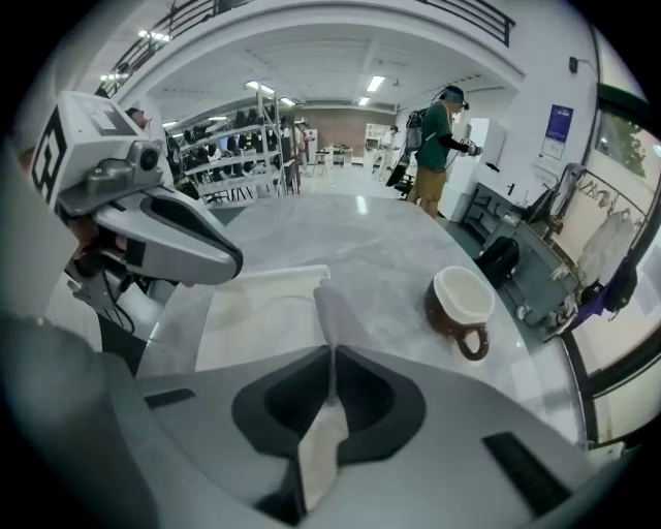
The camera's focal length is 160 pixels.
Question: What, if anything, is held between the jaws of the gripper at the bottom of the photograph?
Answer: A thin, pale, sheet-like item

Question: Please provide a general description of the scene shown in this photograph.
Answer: The photograph shows a glossy, pale table in a bright, spacious indoor room, seen from a gripper-mounted camera. A brown mug with a white interior stands on the table near a flat white item, and another gripper device is visible on the left. In the background are a person in a green shirt, shelving, and a rack with hanging garments.

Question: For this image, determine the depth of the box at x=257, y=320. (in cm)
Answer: 14.4

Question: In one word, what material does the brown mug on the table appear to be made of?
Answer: Ceramic

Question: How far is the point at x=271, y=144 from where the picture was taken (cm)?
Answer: 200.0

